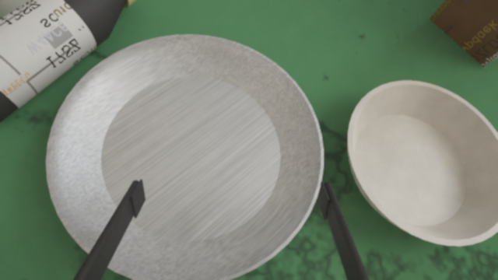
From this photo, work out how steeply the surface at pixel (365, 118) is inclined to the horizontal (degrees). 62 deg
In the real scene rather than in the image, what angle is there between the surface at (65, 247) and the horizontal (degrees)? 0 deg
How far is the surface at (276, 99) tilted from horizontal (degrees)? 31 deg
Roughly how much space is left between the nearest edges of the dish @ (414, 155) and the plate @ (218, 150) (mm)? 17 mm
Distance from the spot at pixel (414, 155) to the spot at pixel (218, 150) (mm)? 157 mm
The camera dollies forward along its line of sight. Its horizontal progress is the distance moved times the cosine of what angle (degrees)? 65 deg
